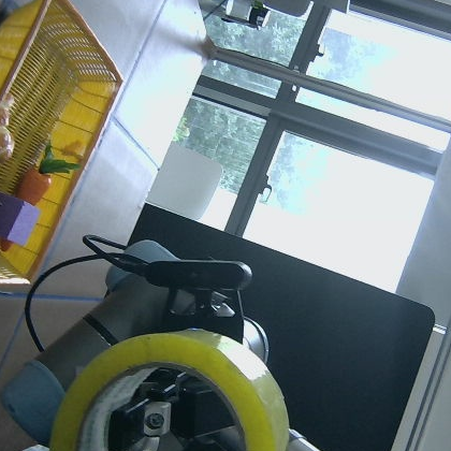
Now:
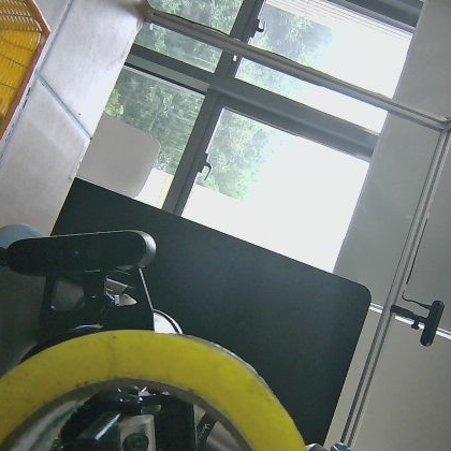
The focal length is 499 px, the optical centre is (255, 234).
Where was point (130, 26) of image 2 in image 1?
[195, 64]
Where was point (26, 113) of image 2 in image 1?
[101, 152]
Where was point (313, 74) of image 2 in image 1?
[372, 101]
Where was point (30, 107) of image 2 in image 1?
[105, 146]
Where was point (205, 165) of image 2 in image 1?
[266, 187]
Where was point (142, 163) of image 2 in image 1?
[206, 186]
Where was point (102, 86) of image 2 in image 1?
[170, 121]
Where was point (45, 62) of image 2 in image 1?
[118, 106]
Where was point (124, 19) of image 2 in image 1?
[189, 59]
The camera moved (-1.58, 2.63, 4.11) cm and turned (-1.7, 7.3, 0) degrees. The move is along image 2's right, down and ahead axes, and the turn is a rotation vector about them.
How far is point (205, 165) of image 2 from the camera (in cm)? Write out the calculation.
In image 1: (266, 187)
Lens distortion: small
Corrected for the turn = (266, 187) rotated by (1.7, -7.3, 0) degrees = (202, 172)
Parallax in y = 172 − 165 = 7 px, too small to triangulate
Estimated depth ≈ 293.2 cm
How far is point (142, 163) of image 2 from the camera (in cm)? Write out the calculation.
In image 1: (206, 186)
Lens distortion: small
Corrected for the turn = (206, 186) rotated by (1.7, -7.3, 0) degrees = (140, 170)
Parallax in y = 170 − 163 = 7 px, too small to triangulate
Estimated depth ≈ 255.4 cm
